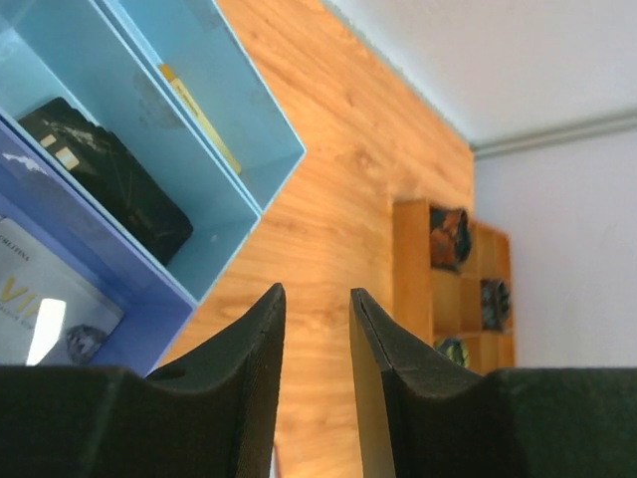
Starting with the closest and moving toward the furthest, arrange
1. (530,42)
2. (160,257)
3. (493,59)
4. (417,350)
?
(417,350)
(160,257)
(530,42)
(493,59)

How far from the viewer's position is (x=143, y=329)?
245 millimetres

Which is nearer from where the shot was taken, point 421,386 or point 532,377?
point 532,377

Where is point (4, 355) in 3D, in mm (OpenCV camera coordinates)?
(-161, 60, 218)

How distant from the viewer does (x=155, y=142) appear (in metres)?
0.263

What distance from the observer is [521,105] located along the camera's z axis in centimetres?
71.5

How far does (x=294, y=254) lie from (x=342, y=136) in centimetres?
16.1

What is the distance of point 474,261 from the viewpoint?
647mm

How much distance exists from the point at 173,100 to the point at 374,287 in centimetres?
34.0

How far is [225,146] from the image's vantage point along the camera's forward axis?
34.5 centimetres

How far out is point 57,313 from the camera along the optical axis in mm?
239

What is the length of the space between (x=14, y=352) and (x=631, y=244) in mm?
809

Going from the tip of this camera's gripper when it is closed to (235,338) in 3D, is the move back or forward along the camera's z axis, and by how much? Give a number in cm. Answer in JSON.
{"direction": "back", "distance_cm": 5.3}

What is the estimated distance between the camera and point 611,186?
28.19 inches

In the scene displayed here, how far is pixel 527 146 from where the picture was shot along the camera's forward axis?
2.655 feet

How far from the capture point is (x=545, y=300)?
2.458 feet

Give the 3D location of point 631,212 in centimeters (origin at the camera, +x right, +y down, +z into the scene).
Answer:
(51.1, -4.3, 69.1)

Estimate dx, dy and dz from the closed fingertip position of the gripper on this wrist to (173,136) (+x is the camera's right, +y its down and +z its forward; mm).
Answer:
(-85, -80, 104)

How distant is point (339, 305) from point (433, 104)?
0.416 metres

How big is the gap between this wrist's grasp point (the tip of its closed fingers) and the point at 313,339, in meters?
0.278

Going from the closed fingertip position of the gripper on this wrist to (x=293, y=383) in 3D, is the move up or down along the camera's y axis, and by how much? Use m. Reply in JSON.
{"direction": "down", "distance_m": 0.112}

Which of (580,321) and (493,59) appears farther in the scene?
(580,321)

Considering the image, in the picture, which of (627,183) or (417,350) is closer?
(417,350)

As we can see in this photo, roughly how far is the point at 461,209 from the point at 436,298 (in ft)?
0.387

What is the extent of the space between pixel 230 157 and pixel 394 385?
30.5 cm

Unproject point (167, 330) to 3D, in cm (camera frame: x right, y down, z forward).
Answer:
(-8.1, 4.9, 22.9)

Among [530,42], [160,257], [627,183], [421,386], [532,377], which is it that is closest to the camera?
[532,377]
